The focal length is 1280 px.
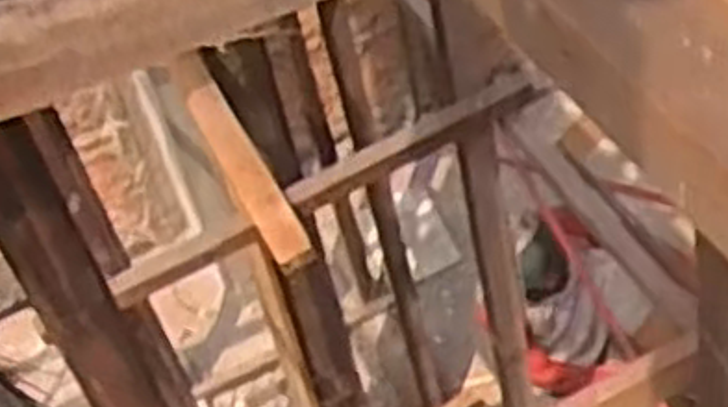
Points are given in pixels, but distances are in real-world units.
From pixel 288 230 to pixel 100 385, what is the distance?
0.79 metres

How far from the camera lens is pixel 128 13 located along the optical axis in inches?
31.06

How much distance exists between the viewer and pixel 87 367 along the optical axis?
1.03 m

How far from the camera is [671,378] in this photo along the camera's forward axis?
5.083ft

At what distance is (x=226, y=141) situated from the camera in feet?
6.23

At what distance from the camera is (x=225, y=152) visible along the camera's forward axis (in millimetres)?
1879

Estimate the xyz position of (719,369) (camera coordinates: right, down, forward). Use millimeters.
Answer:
(414, 193, 1491)

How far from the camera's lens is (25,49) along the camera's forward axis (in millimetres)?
775

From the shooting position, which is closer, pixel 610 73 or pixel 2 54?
pixel 610 73

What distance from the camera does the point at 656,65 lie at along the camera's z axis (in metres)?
0.58

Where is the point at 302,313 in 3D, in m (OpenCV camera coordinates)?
(-0.135, 0.243, 2.842)

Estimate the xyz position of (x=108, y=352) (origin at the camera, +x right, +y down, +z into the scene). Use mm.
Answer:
(-206, 120, 1040)

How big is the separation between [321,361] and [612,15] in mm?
2409

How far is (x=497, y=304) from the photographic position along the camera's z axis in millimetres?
2249

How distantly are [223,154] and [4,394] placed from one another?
0.98 meters

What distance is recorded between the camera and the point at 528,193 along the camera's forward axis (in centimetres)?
283.6

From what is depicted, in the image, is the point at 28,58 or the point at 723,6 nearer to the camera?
the point at 723,6

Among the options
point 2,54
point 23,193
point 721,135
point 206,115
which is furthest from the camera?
point 206,115

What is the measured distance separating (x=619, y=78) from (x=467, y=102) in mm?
1335

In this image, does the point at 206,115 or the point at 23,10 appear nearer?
the point at 23,10

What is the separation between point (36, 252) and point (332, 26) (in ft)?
6.45

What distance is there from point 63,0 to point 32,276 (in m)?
0.25

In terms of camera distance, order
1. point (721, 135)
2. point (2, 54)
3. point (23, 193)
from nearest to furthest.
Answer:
point (721, 135) < point (2, 54) < point (23, 193)
